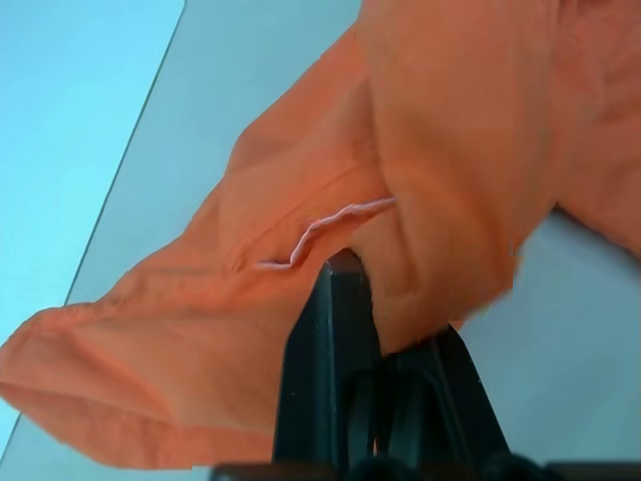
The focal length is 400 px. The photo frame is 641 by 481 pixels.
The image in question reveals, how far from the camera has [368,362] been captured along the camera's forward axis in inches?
2.40

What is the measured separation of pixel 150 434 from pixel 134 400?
0.049 ft

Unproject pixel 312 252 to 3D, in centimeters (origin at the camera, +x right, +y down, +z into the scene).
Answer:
(-0.2, 0.3, 12.3)

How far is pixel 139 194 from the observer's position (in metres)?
0.252

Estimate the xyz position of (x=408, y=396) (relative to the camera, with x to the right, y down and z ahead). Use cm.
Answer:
(1.4, 2.5, 6.3)

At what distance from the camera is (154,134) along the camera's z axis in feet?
0.879

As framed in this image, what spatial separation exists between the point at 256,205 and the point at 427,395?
9.3 centimetres

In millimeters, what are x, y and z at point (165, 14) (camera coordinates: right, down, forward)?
(-125, -184, 315)

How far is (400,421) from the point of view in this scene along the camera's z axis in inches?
2.51

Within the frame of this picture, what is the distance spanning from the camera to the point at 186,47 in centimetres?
28.9

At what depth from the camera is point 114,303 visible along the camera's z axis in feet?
0.567

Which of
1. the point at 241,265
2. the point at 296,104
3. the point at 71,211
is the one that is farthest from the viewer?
the point at 71,211

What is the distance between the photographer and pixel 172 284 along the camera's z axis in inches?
6.30

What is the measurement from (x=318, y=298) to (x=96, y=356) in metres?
0.142

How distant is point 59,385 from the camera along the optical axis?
0.553 ft

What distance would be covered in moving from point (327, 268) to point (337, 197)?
0.047 m

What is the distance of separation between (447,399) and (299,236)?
74 millimetres

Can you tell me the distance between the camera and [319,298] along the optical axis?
0.071 metres

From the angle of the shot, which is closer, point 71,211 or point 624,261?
point 624,261

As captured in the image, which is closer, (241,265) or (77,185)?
(241,265)

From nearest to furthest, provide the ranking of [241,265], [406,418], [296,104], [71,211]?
1. [406,418]
2. [241,265]
3. [296,104]
4. [71,211]

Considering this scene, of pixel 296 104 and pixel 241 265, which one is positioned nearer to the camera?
pixel 241 265
